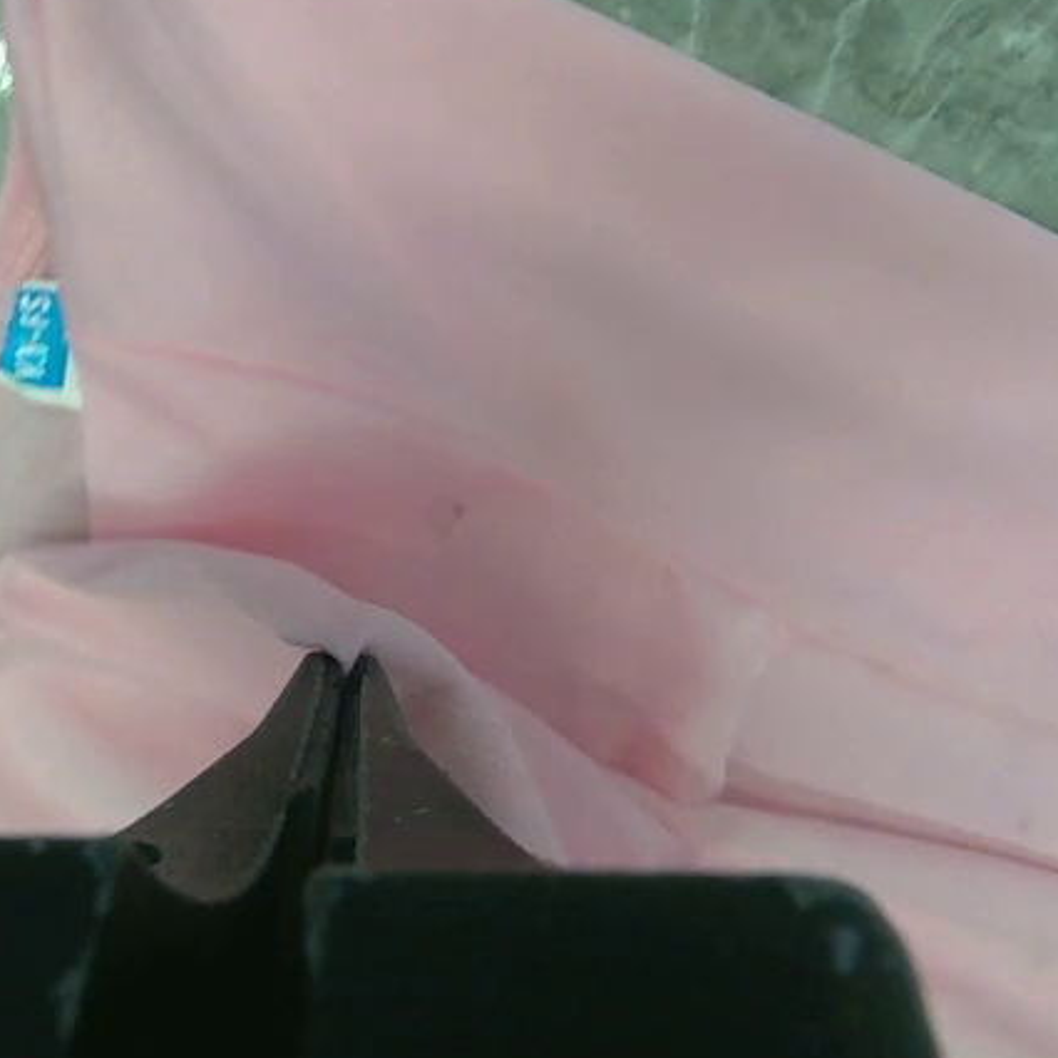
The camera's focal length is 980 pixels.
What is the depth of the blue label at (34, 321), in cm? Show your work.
True size ≈ 2.1 cm
Edges: (34, 284), (34, 388)
Apparent size = 388 − 284 = 104 px
Distance = focal length × true size ÷ apparent size = 980 × 2.1 ÷ 104 = 19.8 cm
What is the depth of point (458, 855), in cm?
7.7
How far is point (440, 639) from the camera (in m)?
0.234
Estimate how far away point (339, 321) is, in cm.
21.0
